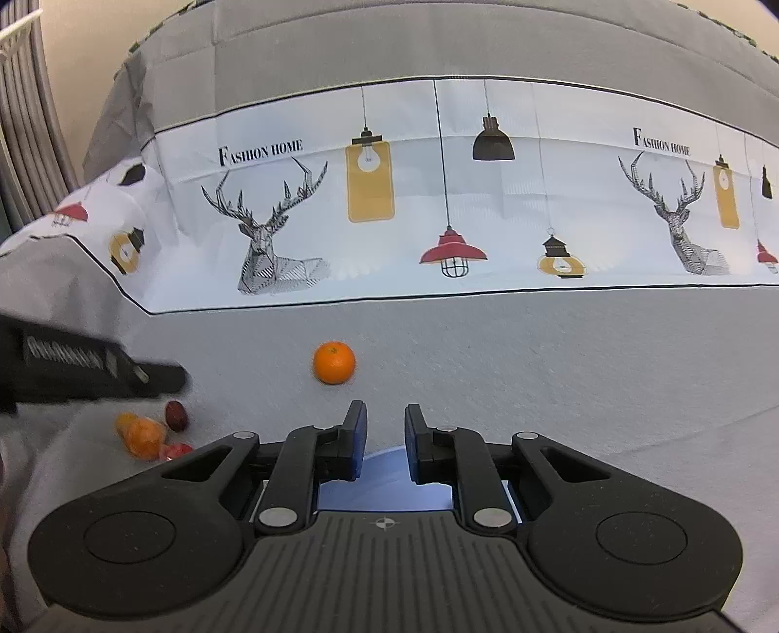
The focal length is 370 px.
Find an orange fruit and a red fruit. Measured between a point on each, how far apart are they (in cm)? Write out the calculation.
Orange fruit: pixel (334, 357), depth: about 31.6 cm
Red fruit: pixel (176, 418), depth: about 28.3 cm
Gap across the image: about 15.4 cm
Depth gap = 31.6 - 28.3 = 3.3 cm
Straight-line distance = sqrt(gap across the image^2 + depth gap^2) = sqrt(15.4^2 + 3.3^2) = 15.7 cm
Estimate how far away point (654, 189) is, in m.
0.41
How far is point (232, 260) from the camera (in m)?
0.47
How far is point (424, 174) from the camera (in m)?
0.45
